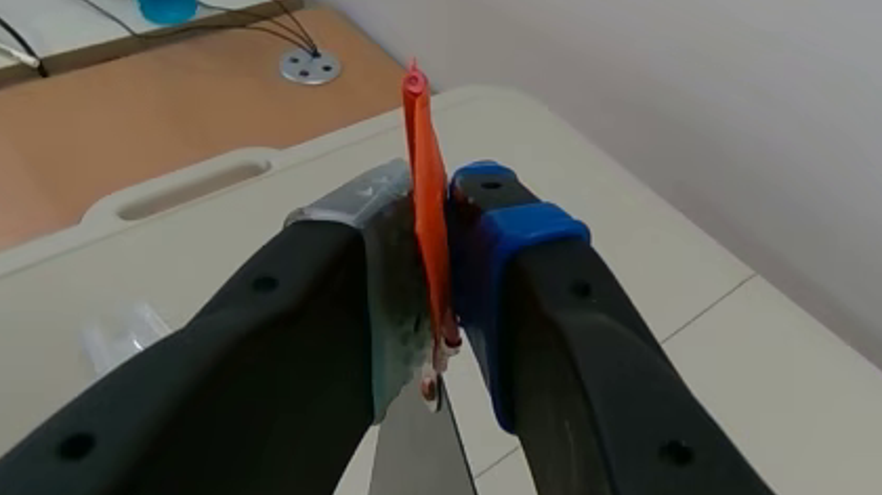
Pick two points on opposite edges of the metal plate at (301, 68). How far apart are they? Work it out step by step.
Real span ≈ 7.4 cm
Opposite edges: (280, 67), (341, 67)
Apparent span = 341 − 280 = 61 px
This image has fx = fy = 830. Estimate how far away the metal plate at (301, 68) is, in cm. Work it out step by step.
Distance from the camera = focal length × real span ÷ apparent span = 830 × 7.4 ÷ 61 = 100.7 cm
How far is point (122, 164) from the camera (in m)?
0.841
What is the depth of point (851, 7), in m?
0.603
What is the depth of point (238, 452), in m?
0.077
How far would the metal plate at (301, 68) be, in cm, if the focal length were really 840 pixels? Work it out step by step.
Distance from the camera = focal length × real span ÷ apparent span = 840 × 7.4 ÷ 61 = 101.9 cm
